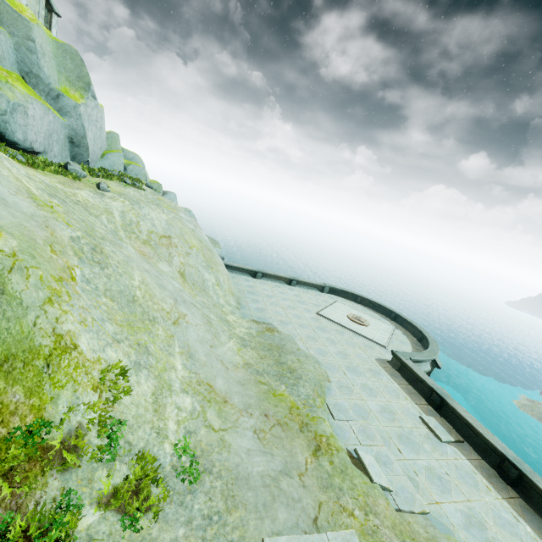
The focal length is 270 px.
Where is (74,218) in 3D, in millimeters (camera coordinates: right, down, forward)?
(-6823, -1805, 9391)

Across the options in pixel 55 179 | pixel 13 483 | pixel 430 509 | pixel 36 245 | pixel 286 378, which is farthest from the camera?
pixel 55 179

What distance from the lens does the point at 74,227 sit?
8.75 meters

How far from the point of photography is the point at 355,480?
8141 millimetres

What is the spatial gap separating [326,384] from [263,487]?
21.3 feet

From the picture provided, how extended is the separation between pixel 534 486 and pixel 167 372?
13748 mm

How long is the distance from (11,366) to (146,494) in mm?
3908

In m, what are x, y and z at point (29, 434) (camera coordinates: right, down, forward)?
(-4.74, 3.21, 5.31)

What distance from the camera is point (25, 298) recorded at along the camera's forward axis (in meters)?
5.89

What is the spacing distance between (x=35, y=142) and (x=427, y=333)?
2928cm

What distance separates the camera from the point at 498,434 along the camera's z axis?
117ft

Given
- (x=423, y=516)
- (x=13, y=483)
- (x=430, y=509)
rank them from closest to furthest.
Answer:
1. (x=13, y=483)
2. (x=423, y=516)
3. (x=430, y=509)

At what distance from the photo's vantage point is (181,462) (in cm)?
691

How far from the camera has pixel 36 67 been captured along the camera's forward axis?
14688 millimetres

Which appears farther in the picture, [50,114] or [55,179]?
[50,114]

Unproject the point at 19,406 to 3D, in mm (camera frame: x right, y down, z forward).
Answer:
(-4990, 2675, 5367)

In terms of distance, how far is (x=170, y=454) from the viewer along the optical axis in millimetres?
6984

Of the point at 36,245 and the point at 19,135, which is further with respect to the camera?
the point at 19,135

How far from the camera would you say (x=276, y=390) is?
429 inches

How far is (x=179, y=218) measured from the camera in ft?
63.4

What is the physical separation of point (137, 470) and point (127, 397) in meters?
1.70

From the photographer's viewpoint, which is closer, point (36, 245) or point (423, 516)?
point (36, 245)

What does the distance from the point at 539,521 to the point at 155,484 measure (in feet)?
42.6
